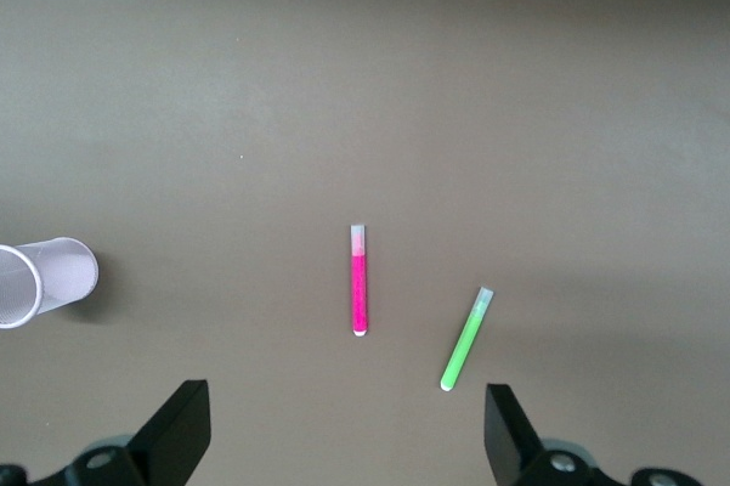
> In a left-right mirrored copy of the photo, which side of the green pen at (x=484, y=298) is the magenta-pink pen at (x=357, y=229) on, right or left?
Right.
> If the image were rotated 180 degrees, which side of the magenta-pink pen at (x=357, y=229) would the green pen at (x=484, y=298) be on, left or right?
Left.
